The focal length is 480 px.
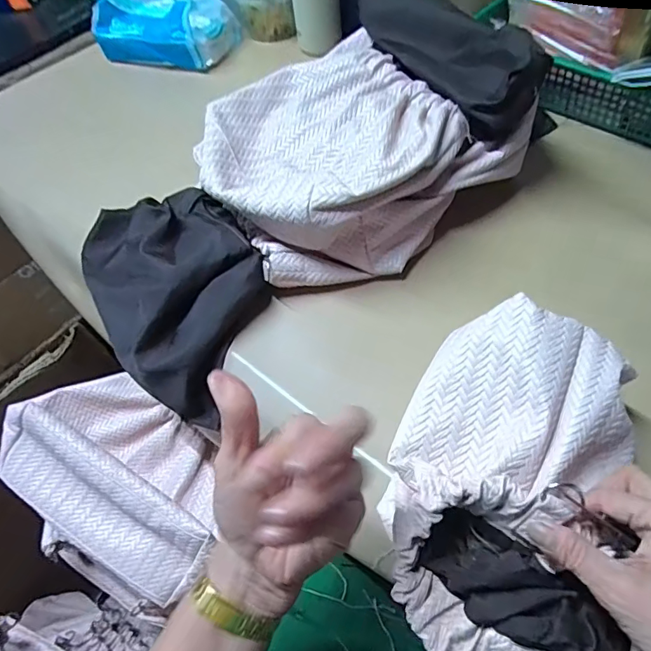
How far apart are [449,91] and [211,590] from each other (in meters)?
0.521

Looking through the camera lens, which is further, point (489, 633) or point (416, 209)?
point (416, 209)

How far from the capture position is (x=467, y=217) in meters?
0.580

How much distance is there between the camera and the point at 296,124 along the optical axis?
0.593m

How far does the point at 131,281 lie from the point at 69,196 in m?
0.291

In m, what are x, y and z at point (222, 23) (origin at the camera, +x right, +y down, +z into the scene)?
(-0.169, -0.505, 0.863)

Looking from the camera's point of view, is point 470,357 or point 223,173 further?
point 223,173

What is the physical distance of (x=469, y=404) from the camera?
35.0cm

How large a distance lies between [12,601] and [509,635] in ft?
2.902

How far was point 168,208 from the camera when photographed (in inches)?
21.79

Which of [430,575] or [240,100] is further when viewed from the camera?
[240,100]

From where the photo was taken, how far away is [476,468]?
334 mm

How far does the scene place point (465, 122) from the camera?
0.511 metres

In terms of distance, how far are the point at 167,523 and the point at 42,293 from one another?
89.8 cm

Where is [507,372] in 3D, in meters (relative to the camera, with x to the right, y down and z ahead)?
(0.134, 0.035, 0.341)

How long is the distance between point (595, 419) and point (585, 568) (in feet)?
0.351

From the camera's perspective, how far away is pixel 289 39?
0.915m

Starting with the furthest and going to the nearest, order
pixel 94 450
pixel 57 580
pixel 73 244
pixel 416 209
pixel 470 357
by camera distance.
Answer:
pixel 57 580 > pixel 73 244 > pixel 94 450 > pixel 416 209 > pixel 470 357

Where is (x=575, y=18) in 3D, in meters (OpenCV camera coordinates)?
(0.314, -0.382, 0.603)

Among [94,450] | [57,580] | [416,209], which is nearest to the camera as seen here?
[416,209]

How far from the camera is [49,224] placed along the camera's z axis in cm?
68.5

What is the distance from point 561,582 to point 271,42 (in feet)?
3.099

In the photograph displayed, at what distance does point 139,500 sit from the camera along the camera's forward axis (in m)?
0.540
